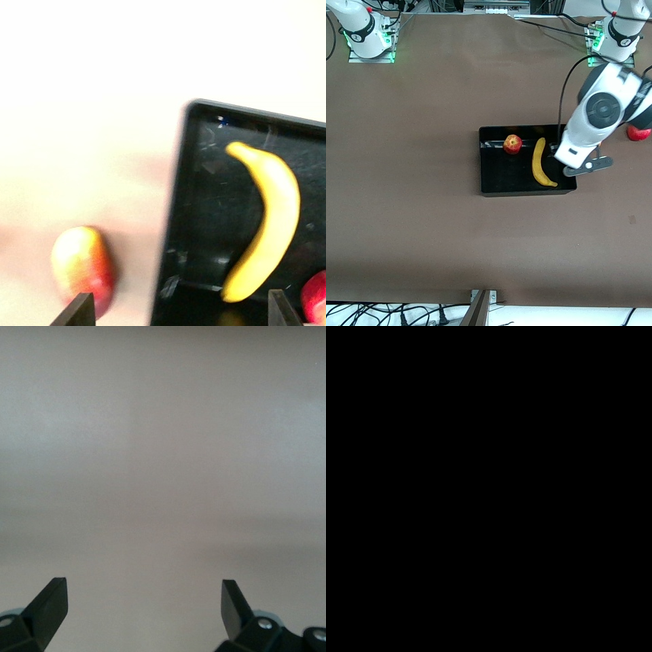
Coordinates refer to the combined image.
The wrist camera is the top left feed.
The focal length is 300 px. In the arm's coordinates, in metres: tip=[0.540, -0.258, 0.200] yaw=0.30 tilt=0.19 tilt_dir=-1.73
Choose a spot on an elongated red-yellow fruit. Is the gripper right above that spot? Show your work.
Elongated red-yellow fruit: pixel (84, 262)
Spot straight below the gripper: (208, 193)
Error right in the image ≈ -0.148 m
Error up in the image ≈ -0.077 m
Image right, in the arm's axes = (cos(yaw), sin(yaw)) = (cos(0.30), sin(0.30)) = (0.955, 0.296)
Image up, in the arm's axes = (-sin(yaw), cos(yaw)) = (-0.296, 0.955)
Move = error right × image right + error up × image up = -0.148 × (0.955, 0.296) + (-0.077) × (-0.296, 0.955) = (-0.119, -0.117) m
Target = tip + move = (0.540, -0.258) + (-0.119, -0.117) = (0.421, -0.375) m
Distance to move = √((-0.119)² + (-0.117)²) = 0.167 m
Lined up (within 0.02 m)? 0.167 ≥ 0.02, so no
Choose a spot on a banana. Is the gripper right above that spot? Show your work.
Banana: pixel (269, 221)
Spot straight below the gripper: (208, 193)
Error right in the image ≈ 0.070 m
Error up in the image ≈ -0.022 m
Image right, in the arm's axes = (cos(yaw), sin(yaw)) = (cos(0.30), sin(0.30)) = (0.955, 0.296)
Image up, in the arm's axes = (-sin(yaw), cos(yaw)) = (-0.296, 0.955)
Move = error right × image right + error up × image up = 0.070 × (0.955, 0.296) + (-0.022) × (-0.296, 0.955) = (0.073, 0.000) m
Target = tip + move = (0.540, -0.258) + (0.073, 0.000) = (0.613, -0.258) m
Distance to move = √(0.073² + 0.000²) = 0.073 m
Lined up (within 0.02 m)? 0.073 ≥ 0.02, so no
